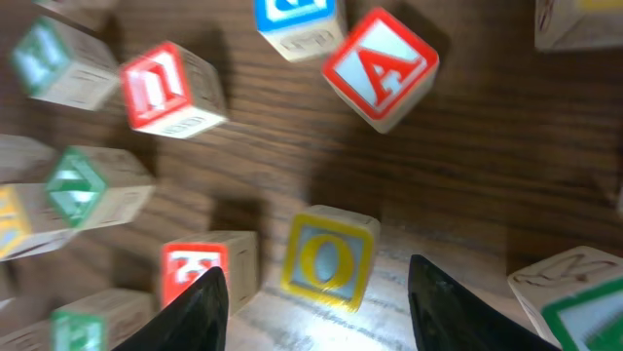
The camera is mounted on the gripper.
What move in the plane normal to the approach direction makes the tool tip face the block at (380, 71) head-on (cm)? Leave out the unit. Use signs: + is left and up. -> -2.4, 5.8
